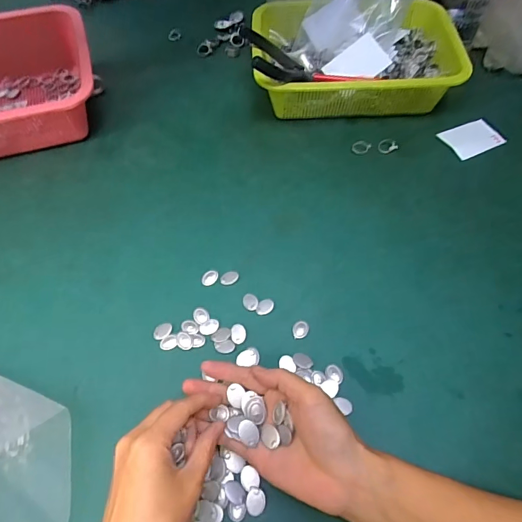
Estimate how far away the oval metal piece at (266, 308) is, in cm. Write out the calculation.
Endpoints: (256, 307), (274, 307)
Real span ≈ 1.8 cm
Apparent span = 274 - 256 = 18 px
Focal length ≈ 410 px
Distance from the camera = focal length · real span / apparent span = 410 · 1.8 / 18 = 41.0 cm
